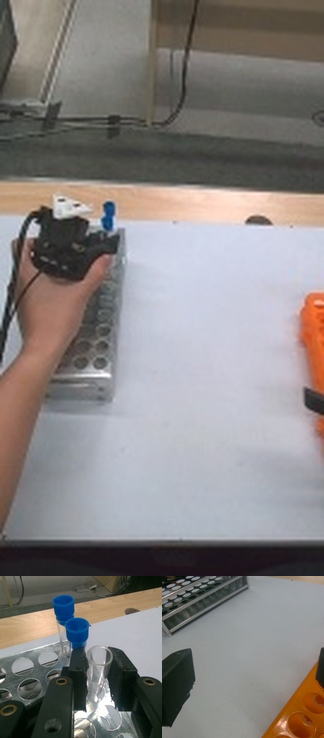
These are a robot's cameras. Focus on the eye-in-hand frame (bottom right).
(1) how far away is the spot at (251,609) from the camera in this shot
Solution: 12.7 in
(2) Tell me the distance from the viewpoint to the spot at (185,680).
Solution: 3.3 in
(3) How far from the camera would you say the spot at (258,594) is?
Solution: 14.3 in
